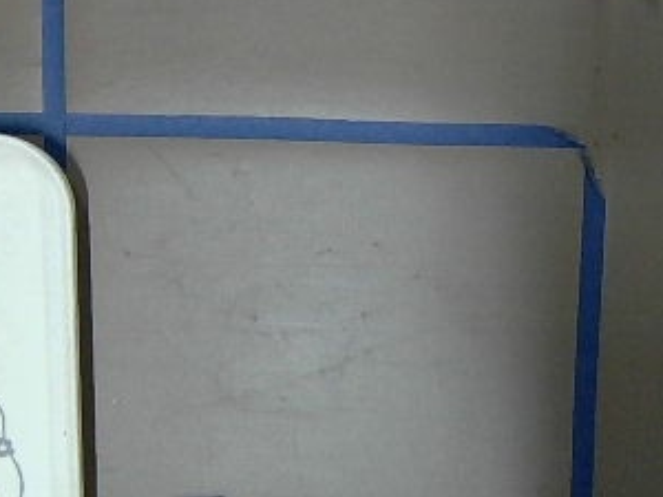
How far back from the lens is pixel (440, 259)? 46 centimeters
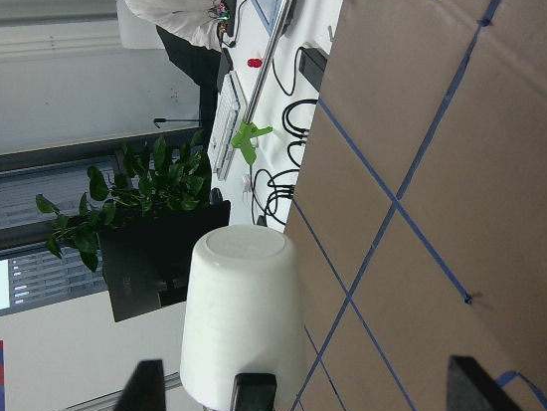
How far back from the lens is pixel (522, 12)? 40 centimeters
